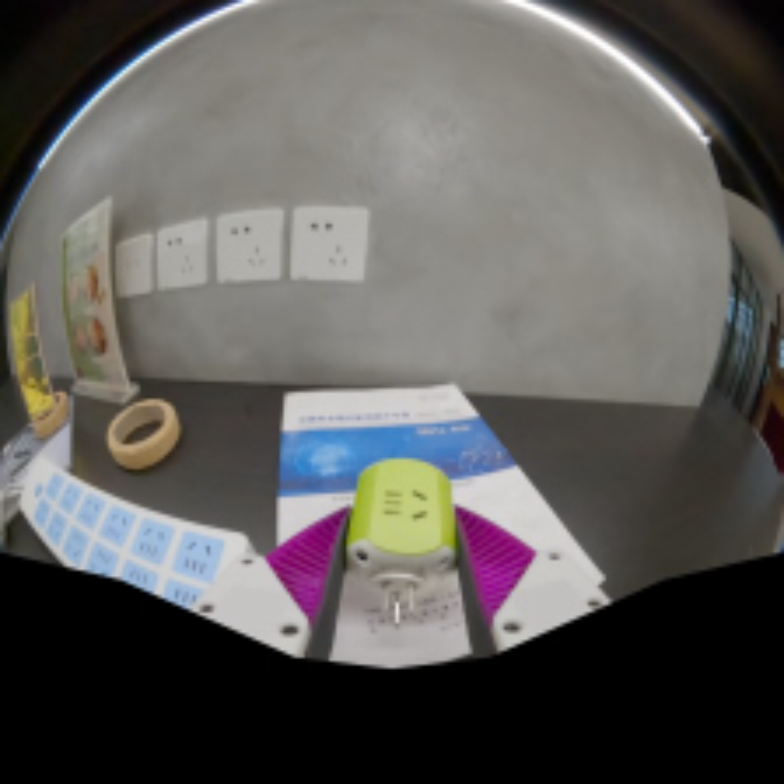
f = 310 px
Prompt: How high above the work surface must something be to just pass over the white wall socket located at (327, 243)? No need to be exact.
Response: 226 mm.

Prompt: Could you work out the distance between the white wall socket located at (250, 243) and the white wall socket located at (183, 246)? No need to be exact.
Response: 103 mm.

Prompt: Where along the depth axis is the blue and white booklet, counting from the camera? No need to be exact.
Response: 285 mm.

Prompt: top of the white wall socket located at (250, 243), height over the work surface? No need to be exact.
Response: 222 mm.

